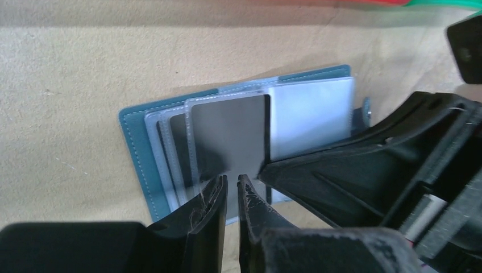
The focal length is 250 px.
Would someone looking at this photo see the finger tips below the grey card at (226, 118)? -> Yes.
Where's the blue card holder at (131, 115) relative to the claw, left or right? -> Left.
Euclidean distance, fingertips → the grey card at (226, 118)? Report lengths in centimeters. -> ~3.9 centimeters.
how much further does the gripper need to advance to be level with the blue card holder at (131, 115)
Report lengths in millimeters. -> ~18 millimeters.
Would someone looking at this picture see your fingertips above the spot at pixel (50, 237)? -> Yes.
